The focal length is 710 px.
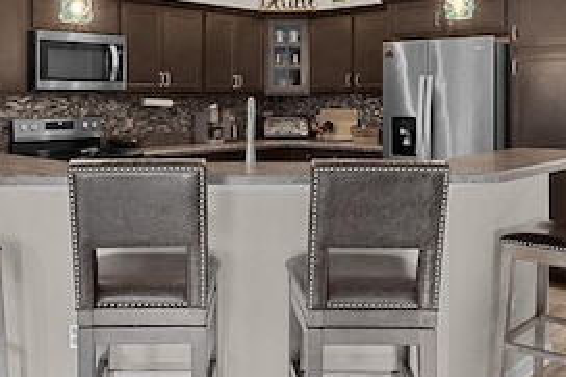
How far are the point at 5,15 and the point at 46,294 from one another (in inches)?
105

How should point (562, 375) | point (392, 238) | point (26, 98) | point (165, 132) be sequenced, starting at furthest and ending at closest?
point (165, 132), point (26, 98), point (562, 375), point (392, 238)

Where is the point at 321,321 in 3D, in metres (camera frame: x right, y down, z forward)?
(0.11, 0.40, 2.26)

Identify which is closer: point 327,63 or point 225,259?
point 225,259

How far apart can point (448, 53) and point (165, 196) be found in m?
3.55

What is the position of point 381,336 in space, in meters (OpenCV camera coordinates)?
(0.30, 0.45, 2.28)

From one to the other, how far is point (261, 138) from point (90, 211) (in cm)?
464

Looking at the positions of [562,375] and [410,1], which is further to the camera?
[410,1]

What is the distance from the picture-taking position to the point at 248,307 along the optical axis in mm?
2783

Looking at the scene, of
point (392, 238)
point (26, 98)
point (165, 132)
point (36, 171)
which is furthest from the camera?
point (165, 132)

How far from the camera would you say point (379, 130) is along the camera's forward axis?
6.35m

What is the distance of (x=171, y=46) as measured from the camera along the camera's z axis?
5787 mm

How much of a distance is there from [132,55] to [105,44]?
1.01ft

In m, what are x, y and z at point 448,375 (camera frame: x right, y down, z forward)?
(0.64, 0.72, 2.91)

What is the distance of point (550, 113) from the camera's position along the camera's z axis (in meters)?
4.94

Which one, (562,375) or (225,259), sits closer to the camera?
(225,259)

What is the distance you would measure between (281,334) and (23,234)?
1.08 metres

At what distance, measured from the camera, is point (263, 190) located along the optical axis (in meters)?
2.74

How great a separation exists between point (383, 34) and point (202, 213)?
4.29 m

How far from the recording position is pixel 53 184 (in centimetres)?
256

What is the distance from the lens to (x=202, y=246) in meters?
2.20

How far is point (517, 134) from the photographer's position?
16.7 feet

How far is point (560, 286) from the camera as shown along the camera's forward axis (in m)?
5.12
